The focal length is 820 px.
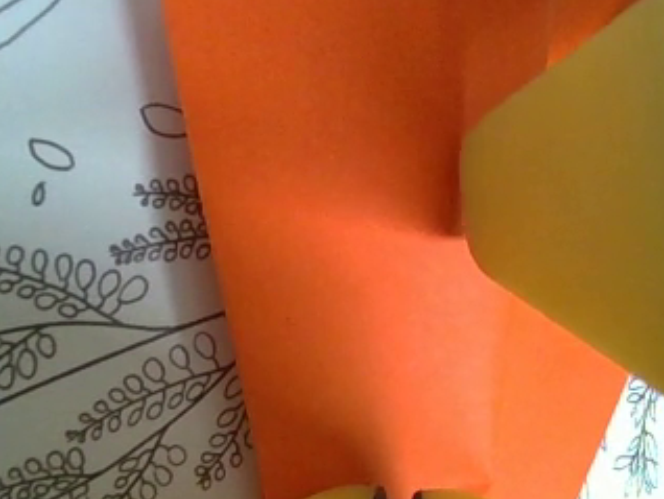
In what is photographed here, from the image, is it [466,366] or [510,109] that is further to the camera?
[466,366]

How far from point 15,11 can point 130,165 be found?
0.02 meters

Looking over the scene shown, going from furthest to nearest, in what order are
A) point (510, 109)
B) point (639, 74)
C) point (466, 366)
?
point (466, 366)
point (510, 109)
point (639, 74)

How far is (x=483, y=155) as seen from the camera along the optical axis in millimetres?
88

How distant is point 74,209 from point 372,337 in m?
0.04

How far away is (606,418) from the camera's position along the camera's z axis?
0.13 metres

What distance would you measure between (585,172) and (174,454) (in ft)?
0.17

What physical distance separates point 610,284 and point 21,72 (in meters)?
0.06

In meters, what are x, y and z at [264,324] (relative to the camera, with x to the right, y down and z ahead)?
(-0.007, 0.008, 0.092)

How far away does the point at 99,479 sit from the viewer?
8.5 cm

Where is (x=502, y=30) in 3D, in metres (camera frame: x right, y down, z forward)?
(0.022, -0.028, 0.102)

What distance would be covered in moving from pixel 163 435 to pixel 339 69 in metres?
0.04

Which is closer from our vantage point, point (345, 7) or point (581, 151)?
point (581, 151)

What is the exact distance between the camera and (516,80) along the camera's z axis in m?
0.10

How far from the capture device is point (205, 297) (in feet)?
0.30

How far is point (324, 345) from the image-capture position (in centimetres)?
9.4

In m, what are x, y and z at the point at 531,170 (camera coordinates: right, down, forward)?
(0.019, -0.008, 0.078)

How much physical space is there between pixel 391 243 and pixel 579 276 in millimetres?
28

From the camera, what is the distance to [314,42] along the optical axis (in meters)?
0.09

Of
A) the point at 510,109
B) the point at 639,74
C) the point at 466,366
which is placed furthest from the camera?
the point at 466,366

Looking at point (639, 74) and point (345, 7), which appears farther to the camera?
point (345, 7)

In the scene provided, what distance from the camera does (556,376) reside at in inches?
4.80

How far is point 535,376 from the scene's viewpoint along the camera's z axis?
11.8 cm
